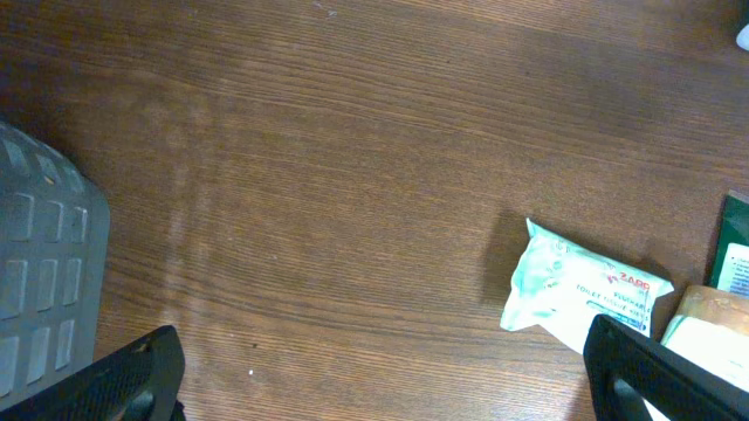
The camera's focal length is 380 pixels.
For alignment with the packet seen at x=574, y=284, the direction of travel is right.
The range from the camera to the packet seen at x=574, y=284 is 263 mm.
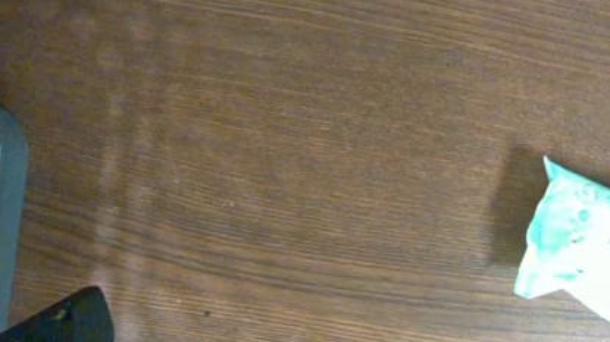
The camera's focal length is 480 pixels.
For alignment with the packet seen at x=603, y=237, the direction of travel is right.
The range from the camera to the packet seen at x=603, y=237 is 267 mm.
